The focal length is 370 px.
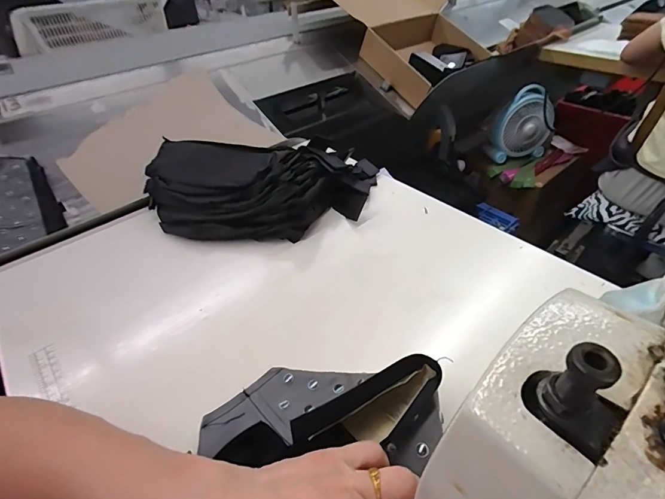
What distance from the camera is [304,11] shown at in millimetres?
1082

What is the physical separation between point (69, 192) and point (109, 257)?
10.22 inches

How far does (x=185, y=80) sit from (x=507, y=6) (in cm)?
187.6

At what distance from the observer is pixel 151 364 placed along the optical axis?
43.3 cm

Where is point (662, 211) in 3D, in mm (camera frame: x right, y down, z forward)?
(816, -94, 916)

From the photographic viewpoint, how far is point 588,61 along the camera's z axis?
1229 mm

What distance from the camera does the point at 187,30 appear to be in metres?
1.351

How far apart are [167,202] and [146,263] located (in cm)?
9.1

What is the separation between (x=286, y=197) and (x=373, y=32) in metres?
0.834

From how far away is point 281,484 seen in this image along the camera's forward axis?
223 mm

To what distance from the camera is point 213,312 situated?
0.458 meters

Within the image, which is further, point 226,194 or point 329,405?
point 226,194

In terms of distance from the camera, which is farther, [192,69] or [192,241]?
[192,69]

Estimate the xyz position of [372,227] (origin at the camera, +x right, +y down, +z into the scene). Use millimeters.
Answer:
(55, -30, 518)

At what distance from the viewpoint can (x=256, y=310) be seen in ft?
1.542

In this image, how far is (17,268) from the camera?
1.537 ft

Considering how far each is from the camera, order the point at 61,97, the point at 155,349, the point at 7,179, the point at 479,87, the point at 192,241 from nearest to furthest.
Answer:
1. the point at 155,349
2. the point at 192,241
3. the point at 7,179
4. the point at 61,97
5. the point at 479,87

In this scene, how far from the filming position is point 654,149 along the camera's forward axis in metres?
0.908

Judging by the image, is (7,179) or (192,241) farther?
(7,179)

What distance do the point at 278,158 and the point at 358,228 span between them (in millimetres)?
166

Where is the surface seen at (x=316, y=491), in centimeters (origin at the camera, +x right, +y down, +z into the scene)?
(-0.9, 14.0, 21.5)

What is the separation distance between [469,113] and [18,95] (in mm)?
1617

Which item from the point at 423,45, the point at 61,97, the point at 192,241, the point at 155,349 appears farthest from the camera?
the point at 423,45
